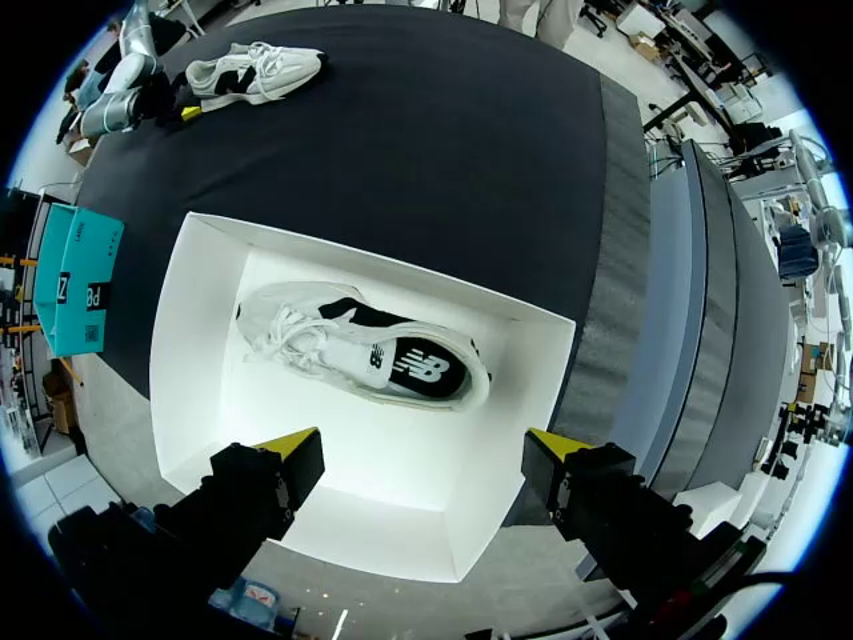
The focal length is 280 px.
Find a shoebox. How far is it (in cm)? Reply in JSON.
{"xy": [419, 486], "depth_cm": 34.9}
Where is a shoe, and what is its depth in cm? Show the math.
Location: (315, 327)
Edges: (348, 390), (377, 310)
Size in pixels = sqrt((377 - 348)^2 + (390 - 310)^2) = 85 px
Actual size: about 8.4 cm
Depth = focal length * actual size / size in pixels = 280 * 8.4 / 85 = 27.7 cm
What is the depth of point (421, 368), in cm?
30.4
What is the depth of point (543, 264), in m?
0.354
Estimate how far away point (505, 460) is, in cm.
25.2
